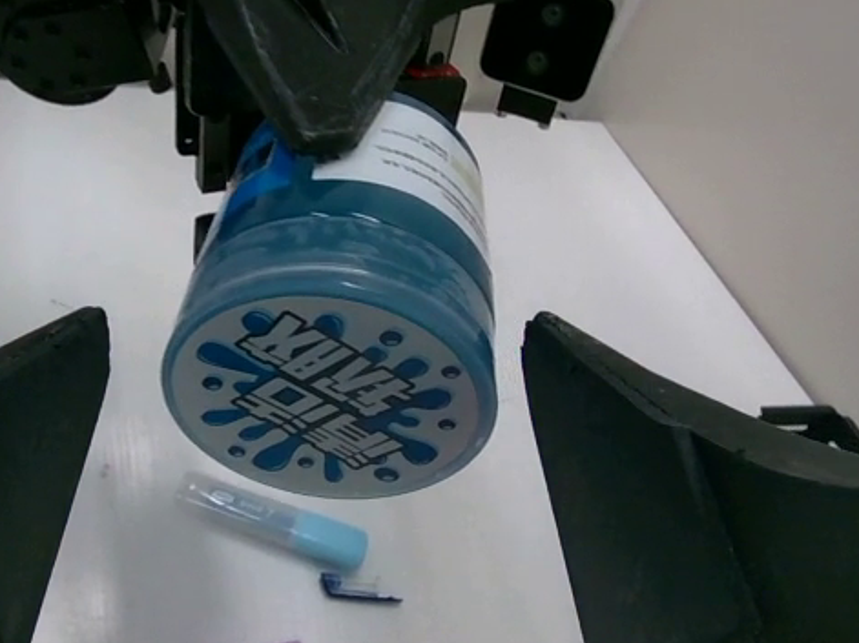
(1) Is the blue stick located at (279, 518) on the gripper's right or left side?
Solution: Left.
(2) In the approach direction, what's the distance between the fingertips and the blue stick located at (279, 518)?
Solution: 6 centimeters forward.
